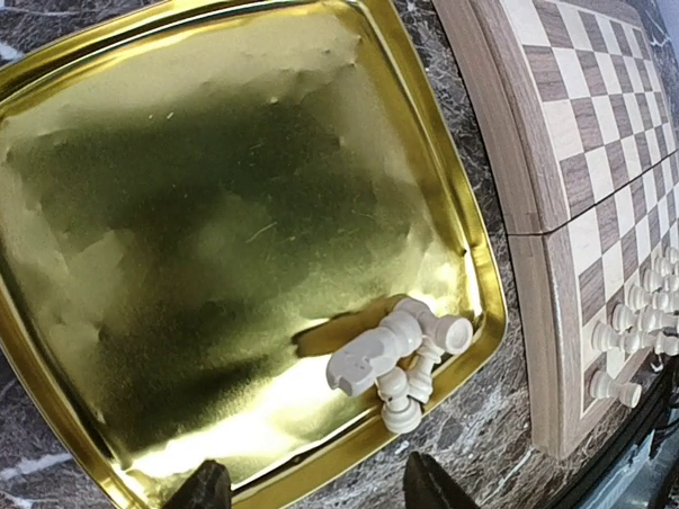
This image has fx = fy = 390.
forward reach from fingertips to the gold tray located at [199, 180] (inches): 2
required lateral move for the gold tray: left
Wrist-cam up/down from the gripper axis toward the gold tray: up
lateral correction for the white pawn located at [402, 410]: right
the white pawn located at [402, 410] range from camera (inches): 5
